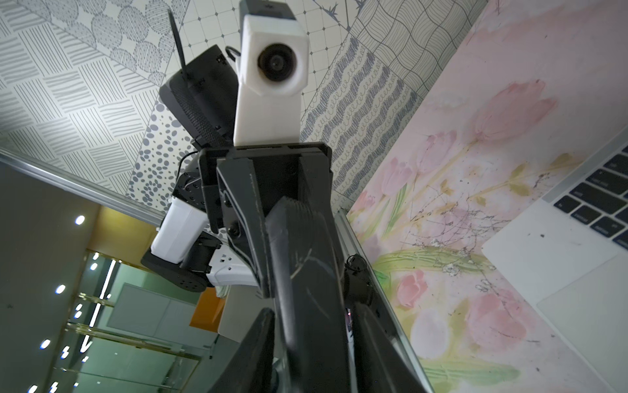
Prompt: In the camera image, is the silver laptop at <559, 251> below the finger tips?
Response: no

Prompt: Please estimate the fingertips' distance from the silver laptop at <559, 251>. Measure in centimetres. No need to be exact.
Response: 32 centimetres

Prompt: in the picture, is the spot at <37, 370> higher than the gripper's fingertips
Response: no

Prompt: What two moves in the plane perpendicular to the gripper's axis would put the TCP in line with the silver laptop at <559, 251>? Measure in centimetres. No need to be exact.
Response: right 28 centimetres and down 8 centimetres

